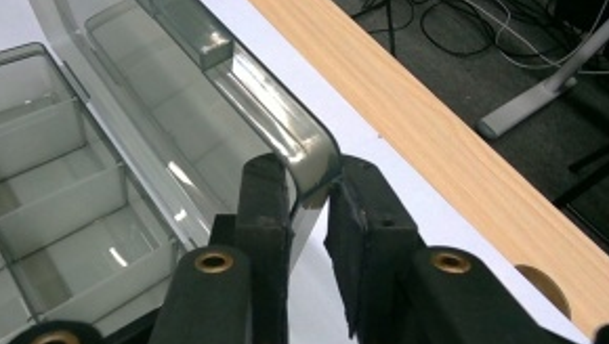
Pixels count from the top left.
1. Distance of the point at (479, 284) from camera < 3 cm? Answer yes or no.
No.
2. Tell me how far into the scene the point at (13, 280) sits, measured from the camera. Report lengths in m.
0.211 m.
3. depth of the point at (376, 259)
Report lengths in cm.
7.8 cm.
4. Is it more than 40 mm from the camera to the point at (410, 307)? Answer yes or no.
Yes.
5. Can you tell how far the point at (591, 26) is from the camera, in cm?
167.5 cm.
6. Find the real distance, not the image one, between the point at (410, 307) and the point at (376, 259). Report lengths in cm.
0.9 cm.
